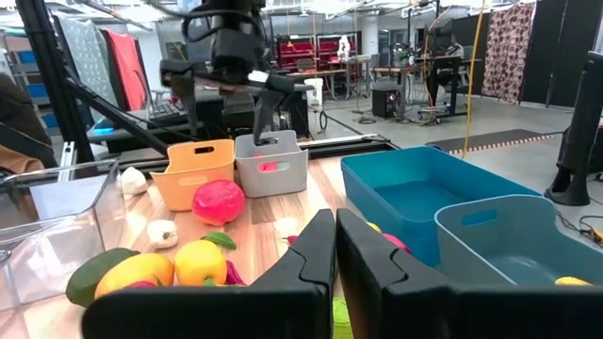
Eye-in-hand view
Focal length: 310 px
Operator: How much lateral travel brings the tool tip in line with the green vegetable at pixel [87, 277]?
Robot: left: 235 mm
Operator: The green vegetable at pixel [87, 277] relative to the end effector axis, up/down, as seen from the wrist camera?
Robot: down: 155 mm
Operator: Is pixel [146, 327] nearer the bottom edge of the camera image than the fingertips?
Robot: yes
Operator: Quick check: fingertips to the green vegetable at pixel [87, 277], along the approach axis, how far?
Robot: about 157 mm
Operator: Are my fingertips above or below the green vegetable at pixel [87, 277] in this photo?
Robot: above
